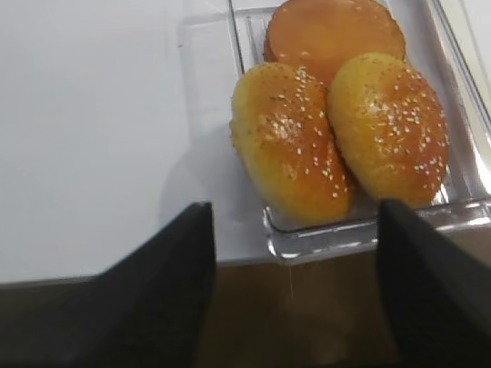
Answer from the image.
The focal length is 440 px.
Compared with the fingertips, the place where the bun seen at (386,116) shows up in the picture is higher.
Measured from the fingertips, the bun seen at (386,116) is 12.2 centimeters away.
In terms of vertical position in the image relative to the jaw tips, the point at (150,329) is further down.
